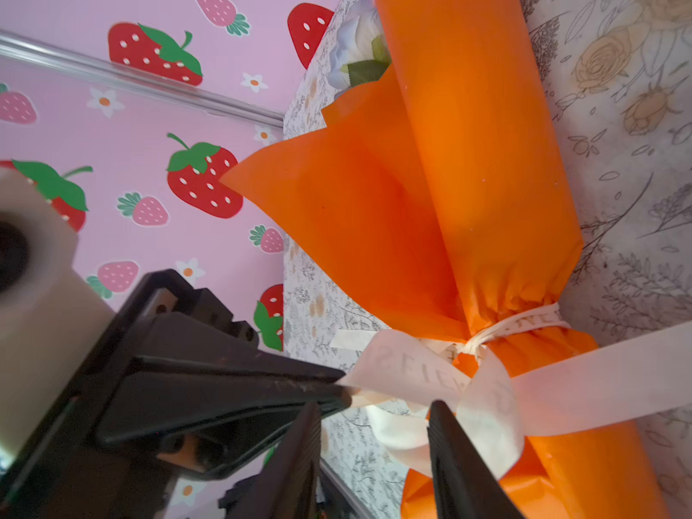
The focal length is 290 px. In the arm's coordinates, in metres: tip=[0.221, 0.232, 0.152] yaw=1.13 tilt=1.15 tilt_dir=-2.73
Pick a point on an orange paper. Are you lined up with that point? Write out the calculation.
Orange paper: at (476, 265)
Going straight down, the gripper lands at: (464, 396)
Offset right in the picture ≈ -0.018 m (as if seen from straight overhead; perspective puts the point's pixel right of the landing spot)
Offset up in the picture ≈ 0.053 m
Picture right, in the arm's axes = (cos(yaw), sin(yaw)) = (cos(1.13), sin(1.13)) = (0.427, 0.904)
Picture up, in the arm's axes = (-sin(yaw), cos(yaw)) = (-0.904, 0.427)
Move = offset right · picture right + offset up · picture up = -0.018 · (0.427, 0.904) + 0.053 · (-0.904, 0.427) = (-0.056, 0.006) m
Goal = tip + move = (0.221, 0.232) + (-0.056, 0.006) = (0.165, 0.238) m
Distance to move = √((-0.056)² + 0.006²) = 0.056 m
Lined up (within 0.02 m)? 0.056 ≥ 0.02, so no
